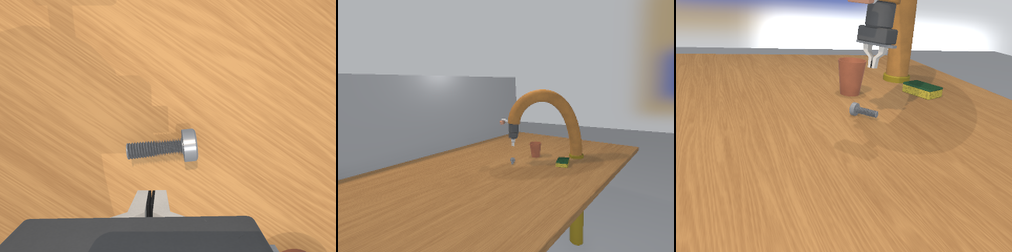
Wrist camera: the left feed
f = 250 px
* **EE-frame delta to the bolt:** Right by 1.2 centimetres, up by 0.5 centimetres, forward by 9.6 centimetres.
